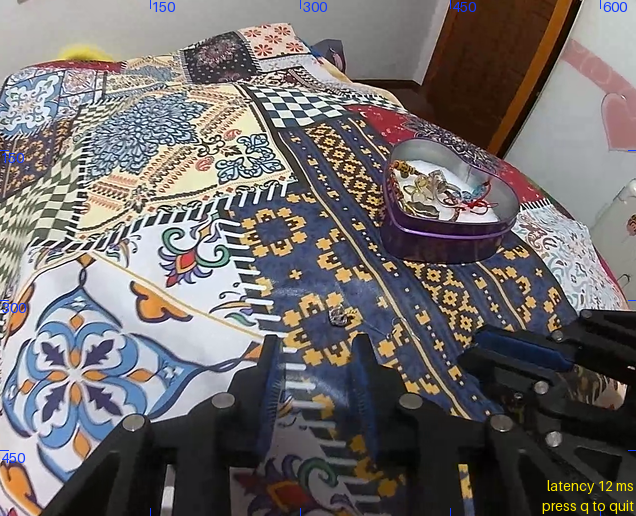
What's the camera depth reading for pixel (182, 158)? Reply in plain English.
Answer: Maybe 21.3 cm.
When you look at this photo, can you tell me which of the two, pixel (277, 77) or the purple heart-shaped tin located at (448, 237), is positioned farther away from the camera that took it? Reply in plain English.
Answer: Pixel (277, 77) is further.
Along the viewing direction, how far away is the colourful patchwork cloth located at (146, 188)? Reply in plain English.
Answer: That's 18.8 cm.
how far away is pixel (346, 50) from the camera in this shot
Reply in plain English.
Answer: Pixel (346, 50) sits about 143.4 cm away.
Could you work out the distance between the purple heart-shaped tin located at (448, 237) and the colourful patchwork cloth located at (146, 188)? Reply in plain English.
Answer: roughly 20.3 cm
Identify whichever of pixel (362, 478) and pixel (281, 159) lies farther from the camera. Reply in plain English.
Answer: Farther: pixel (281, 159)
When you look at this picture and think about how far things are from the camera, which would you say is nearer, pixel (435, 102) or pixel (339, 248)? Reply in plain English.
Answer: It looks like pixel (339, 248) is nearer.
